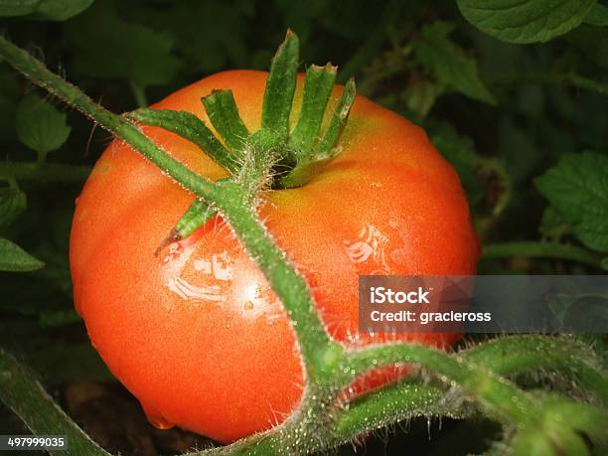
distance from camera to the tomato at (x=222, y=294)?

about 24.0 cm

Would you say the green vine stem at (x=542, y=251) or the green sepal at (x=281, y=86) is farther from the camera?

the green vine stem

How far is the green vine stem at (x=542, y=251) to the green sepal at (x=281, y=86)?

about 11.3 cm

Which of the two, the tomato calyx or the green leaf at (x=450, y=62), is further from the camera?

the green leaf

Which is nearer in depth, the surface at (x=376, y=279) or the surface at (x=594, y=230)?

the surface at (x=376, y=279)

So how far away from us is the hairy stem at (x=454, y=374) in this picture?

about 21.8 cm

